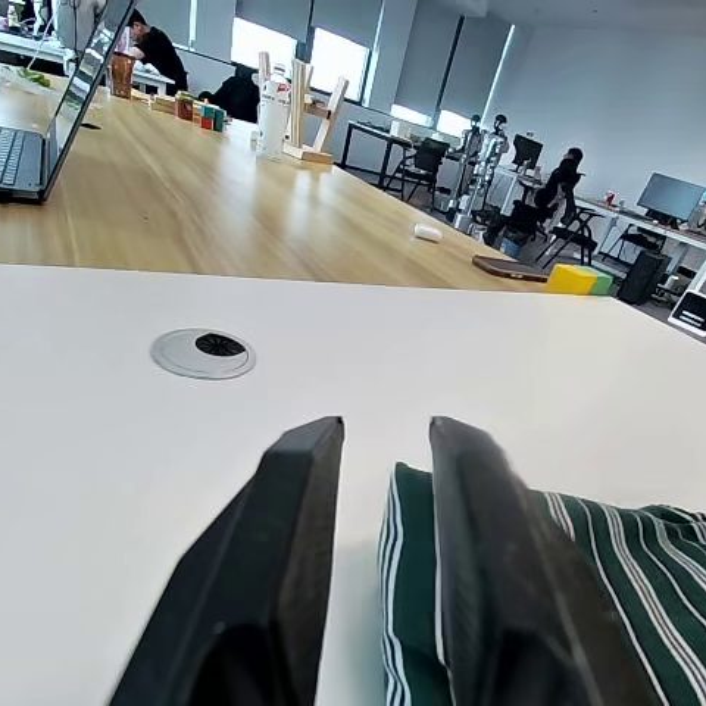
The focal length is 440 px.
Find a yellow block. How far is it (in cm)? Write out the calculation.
Pixel: (569, 278)
Edges: (549, 278), (596, 281)
Apparent size = sqrt((596 - 549)**2 + (281 - 278)**2) = 47 px
True size ~ 7.0 cm
Depth = focal length * true size / apparent size = 440 * 7.0 / 47 = 65.5 cm
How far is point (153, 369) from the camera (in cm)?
24.1
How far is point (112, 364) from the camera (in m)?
0.235
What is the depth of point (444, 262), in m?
0.649
